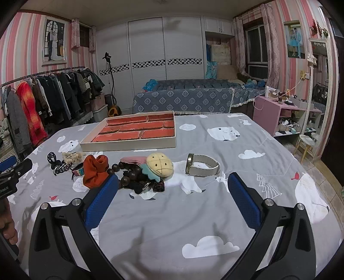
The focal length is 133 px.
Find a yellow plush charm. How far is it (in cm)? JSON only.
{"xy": [160, 164], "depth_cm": 26.2}
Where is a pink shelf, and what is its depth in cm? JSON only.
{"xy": [279, 116], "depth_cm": 126.0}
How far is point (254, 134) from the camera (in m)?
0.388
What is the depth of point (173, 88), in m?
2.604
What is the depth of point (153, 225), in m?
0.177
